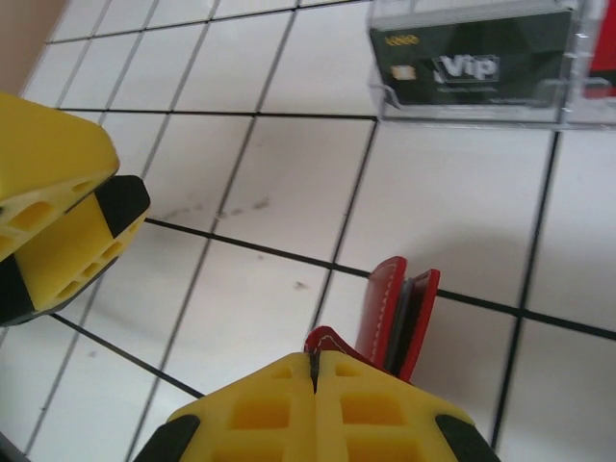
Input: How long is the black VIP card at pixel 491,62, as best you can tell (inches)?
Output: I'd put the black VIP card at pixel 491,62 at 3.5 inches.
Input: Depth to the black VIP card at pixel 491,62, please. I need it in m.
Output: It's 0.184 meters away.
